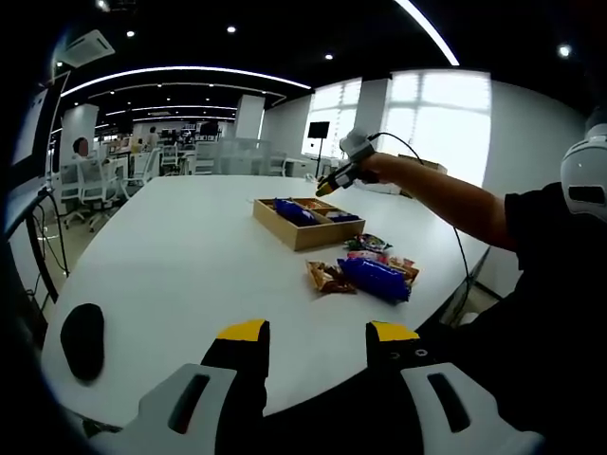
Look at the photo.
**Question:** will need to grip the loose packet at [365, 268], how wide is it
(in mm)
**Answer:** 46mm.

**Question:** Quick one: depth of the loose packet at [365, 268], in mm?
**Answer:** 278mm.

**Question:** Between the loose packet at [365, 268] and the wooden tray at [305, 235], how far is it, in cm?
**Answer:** 13.8cm.

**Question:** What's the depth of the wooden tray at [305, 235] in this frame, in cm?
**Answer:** 37.2cm.

